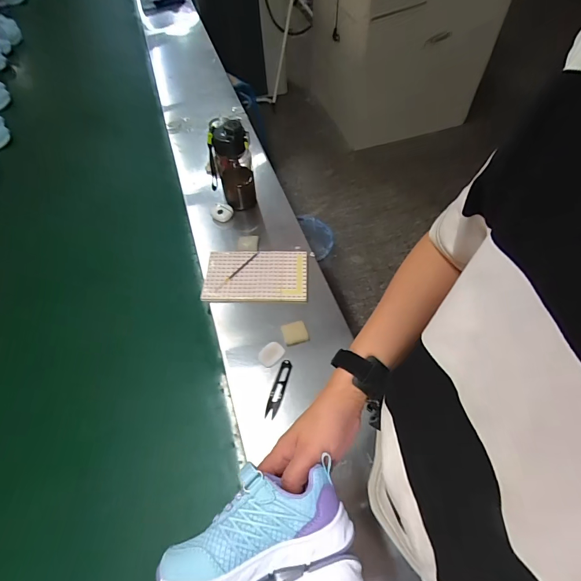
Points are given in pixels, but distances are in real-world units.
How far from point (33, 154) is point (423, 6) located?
1.683m

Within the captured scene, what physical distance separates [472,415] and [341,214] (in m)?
1.704

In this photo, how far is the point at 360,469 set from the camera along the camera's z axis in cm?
57.8

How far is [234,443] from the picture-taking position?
0.601 meters

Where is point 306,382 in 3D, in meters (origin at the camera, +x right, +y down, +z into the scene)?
(0.028, 0.160, 0.630)

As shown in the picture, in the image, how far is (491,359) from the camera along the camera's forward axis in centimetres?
24.2

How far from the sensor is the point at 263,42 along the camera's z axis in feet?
6.737

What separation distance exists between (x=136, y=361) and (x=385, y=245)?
4.358 ft

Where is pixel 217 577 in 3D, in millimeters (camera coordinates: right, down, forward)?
(-53, 210, 268)

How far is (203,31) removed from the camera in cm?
141.6

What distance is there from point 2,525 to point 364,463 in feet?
2.131

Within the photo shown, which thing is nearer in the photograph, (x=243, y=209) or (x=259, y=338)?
(x=259, y=338)

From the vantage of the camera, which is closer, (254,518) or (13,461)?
(254,518)

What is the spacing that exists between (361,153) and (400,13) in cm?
74.7

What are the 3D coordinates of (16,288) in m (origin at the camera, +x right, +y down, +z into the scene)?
(-0.603, -0.004, 0.791)

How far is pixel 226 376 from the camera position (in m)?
0.666

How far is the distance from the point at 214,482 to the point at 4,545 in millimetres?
404

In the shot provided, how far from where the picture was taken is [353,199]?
1.905 metres

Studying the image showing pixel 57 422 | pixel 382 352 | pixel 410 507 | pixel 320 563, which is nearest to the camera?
pixel 320 563

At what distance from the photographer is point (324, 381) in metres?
0.632

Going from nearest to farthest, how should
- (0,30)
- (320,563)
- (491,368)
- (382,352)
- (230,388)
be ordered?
1. (491,368)
2. (320,563)
3. (382,352)
4. (230,388)
5. (0,30)

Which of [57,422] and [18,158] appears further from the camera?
[18,158]

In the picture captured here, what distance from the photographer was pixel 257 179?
0.923 m
